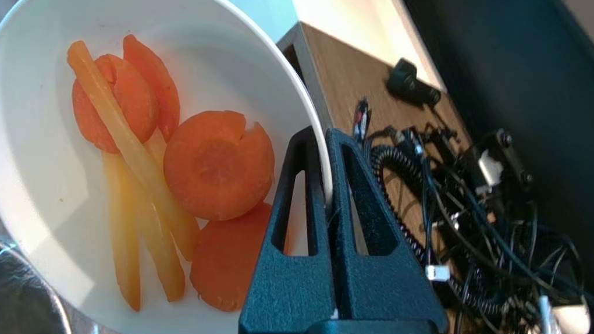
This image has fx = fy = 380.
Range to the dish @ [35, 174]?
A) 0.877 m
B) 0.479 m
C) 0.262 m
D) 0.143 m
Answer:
D
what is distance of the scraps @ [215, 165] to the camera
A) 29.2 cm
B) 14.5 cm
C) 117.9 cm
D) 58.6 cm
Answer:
B
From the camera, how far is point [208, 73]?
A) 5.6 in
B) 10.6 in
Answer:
A
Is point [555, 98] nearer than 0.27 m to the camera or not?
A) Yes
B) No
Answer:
B
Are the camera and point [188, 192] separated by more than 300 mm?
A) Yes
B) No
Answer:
B
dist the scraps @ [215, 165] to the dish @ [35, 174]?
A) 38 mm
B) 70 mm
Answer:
B
